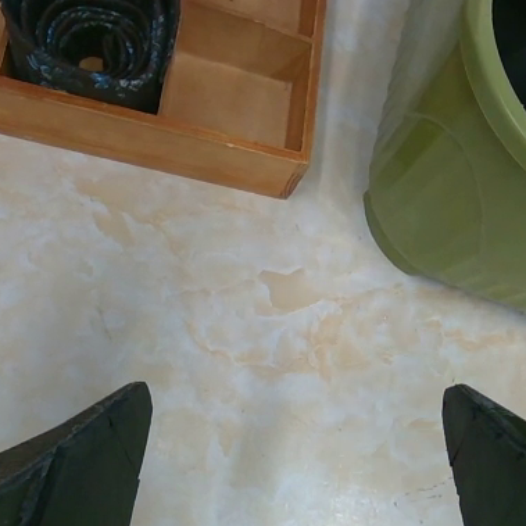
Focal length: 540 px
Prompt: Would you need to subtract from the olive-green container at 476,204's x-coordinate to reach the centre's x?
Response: yes

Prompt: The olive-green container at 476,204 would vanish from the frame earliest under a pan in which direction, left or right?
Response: left

